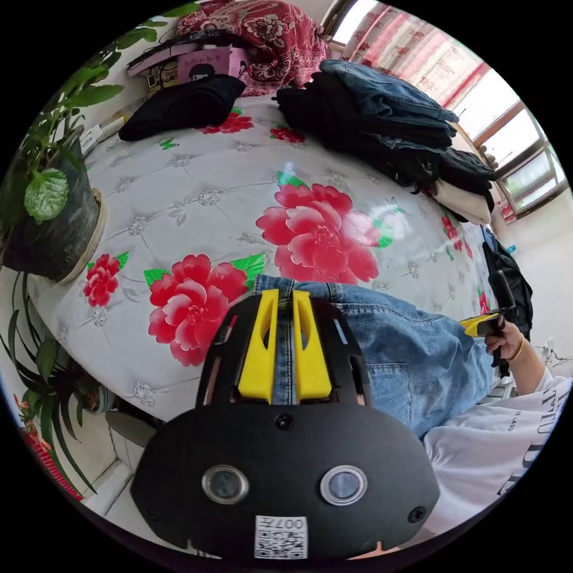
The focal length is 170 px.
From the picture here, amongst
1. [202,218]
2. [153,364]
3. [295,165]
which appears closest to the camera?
[153,364]

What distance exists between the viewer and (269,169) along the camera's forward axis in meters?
0.23

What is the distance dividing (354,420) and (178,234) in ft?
0.77

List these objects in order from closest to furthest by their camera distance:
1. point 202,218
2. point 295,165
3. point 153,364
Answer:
point 153,364
point 202,218
point 295,165

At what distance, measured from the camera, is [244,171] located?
216 millimetres

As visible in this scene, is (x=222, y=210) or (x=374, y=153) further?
(x=374, y=153)

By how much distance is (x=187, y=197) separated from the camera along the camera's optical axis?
18.7 centimetres

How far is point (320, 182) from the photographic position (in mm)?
245

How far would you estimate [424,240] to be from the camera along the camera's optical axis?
0.30 m

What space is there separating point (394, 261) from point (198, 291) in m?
0.29

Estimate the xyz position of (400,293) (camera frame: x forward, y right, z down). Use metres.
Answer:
(0.236, 0.180, 0.004)

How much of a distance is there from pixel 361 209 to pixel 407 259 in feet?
0.41

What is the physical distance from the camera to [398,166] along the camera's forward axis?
0.26m

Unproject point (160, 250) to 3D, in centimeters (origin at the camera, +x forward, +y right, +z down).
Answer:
(16.7, -15.7, -5.0)

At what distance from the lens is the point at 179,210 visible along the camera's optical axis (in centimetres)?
18.1

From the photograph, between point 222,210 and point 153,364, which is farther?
point 222,210

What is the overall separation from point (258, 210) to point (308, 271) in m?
0.11

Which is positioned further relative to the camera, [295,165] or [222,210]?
[295,165]

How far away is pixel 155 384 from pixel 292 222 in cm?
25.7

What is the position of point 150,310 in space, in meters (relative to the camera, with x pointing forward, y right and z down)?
(0.149, -0.153, 0.022)

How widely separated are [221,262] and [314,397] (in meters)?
0.17

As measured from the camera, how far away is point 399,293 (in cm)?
23.5

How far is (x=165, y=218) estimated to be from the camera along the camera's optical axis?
175 millimetres
